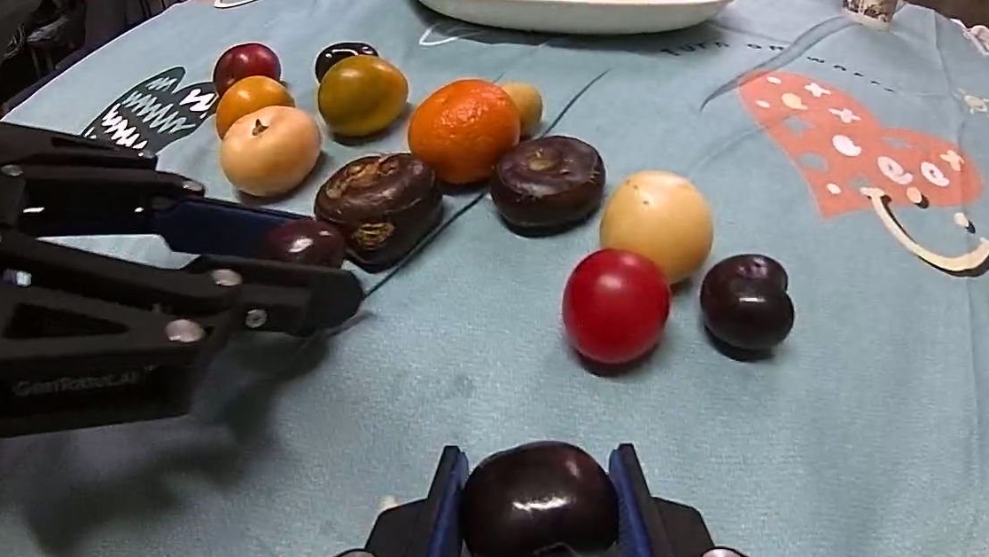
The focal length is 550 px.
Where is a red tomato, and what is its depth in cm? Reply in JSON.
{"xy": [615, 294], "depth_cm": 14.2}
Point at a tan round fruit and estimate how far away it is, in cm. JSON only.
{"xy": [659, 215], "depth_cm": 15.8}
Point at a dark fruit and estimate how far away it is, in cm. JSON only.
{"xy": [536, 506], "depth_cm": 10.3}
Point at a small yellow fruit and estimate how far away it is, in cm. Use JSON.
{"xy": [531, 102], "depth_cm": 22.3}
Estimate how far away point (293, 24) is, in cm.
34.2
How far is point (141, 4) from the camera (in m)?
2.034
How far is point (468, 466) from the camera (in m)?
0.127
